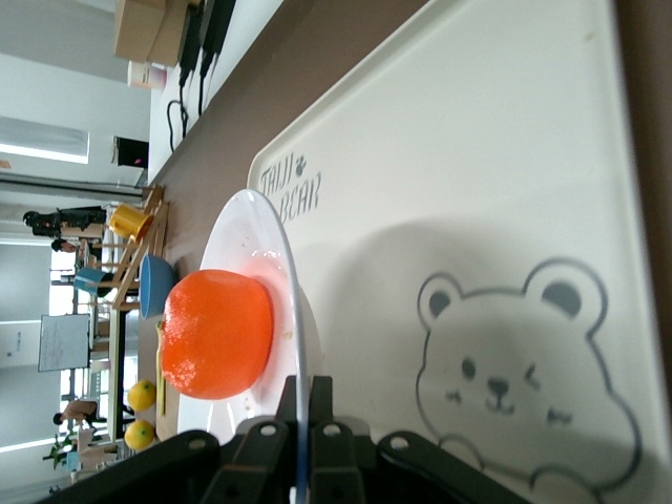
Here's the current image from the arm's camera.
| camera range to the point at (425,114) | 10 inches |
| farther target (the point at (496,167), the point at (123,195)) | the point at (123,195) |
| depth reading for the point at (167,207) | 37 inches |
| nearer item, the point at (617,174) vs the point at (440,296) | the point at (617,174) |
